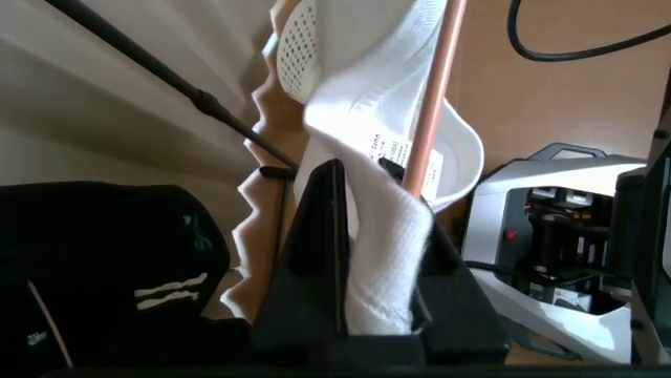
Q1. the camera and point (x=132, y=163) less than 1200 millimeters apart? Reply YES or NO.
A1. YES

Q2. Looking at this photo, would you say point (x=463, y=229) is nearer to the camera than point (x=200, y=218)? Reply YES or NO.
A2. NO

Q3. Quick sanity check: point (x=594, y=101) more than 800 millimeters out from the camera? Reply YES or NO.
A3. YES

Q4. what's the real distance point (x=200, y=218) to point (x=132, y=163)
Answer in mm. Answer in a sentence.
A4. distance from point (x=200, y=218) to point (x=132, y=163) is roughly 212 millimeters

Q5. What's the distance to point (x=598, y=39) from the camera position (mm)? Answer in a sentence.
A5. Measured from the camera, point (x=598, y=39) is 1255 millimeters away.

Q6. Is point (x=625, y=142) nearer than 2000 millimeters to the camera or not? Reply YES or NO.
A6. YES

Q7. Is point (x=493, y=39) out past 1800 millimeters from the camera? Reply YES or NO.
A7. NO

